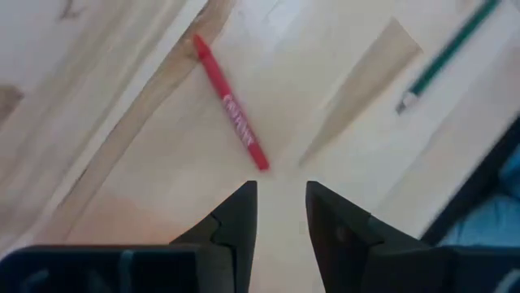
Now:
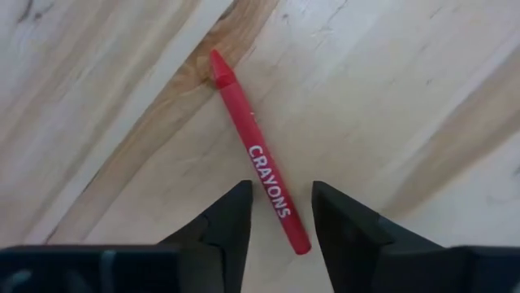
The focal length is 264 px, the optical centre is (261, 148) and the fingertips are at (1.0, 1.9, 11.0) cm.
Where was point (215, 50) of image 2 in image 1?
[197, 34]
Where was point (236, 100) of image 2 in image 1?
[213, 66]
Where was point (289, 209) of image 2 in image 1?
[252, 139]
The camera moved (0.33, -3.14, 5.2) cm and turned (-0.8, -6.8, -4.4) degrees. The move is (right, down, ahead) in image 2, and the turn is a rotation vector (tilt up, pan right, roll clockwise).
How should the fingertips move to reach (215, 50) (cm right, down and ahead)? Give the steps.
Same point in image 1: (197, 34)
Lens distortion: small
Corrected for the turn = (197, 34) rotated by (0.8, 6.8, 4.4) degrees = (238, 29)
Shift in x = 238 − 215 = 23 px
Pixels from centre = 238 − 261 = -23 px
Depth = (focal length × move right − pixels from centre × move ahead) / shift = (264 × 0.33 − (-23) × 5.2) / 23 = (87.12 − (-119.6)) / 23 = 206.72 / 23 = 9.0 cm
Right of the camera = (x − centre x) × depth / focal length = (215 − 261) × 9.0 / 264 = -1.6 cm
Down from the camera = (y − centre y) × depth / focal length = (50 − 148) × 9.0 / 264 = -3.3 cm
From the fingertips = (right, down, depth) − fingertips = (-1.6, -3.3, 9.0) − (1.0, 1.9, 11.0) = (-2.6, -5.2, -2.0) cm
Between the fingers? no
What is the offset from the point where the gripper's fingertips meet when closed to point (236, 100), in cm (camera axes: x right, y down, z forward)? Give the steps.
Same point in image 1: (213, 66)
Lens distortion: small
Corrected for the turn = (213, 66) rotated by (0.8, 6.8, 4.4) degrees = (251, 61)
Shift in y = 61 − 100 = -39 px
Pixels from centre = 61 − 148 = -87 px
Depth = (focal length × move down − pixels from centre × move ahead) / shift = (264 × (-3.14) − (-87) × 5.2) / (-39) = (-828.96 − (-452.4)) / (-39) = -376.56 / (-39) = 9.7 cm
Right of the camera = (x − centre x) × depth / focal length = (236 − 261) × 9.7 / 264 = -0.9 cm
Down from the camera = (y − centre y) × depth / focal length = (100 − 148) × 9.7 / 264 = -1.8 cm
From the fingertips = (right, down, depth) − fingertips = (-0.9, -1.8, 9.7) − (1.0, 1.9, 11.0) = (-1.9, -3.7, -1.3) cm
Between the fingers? no
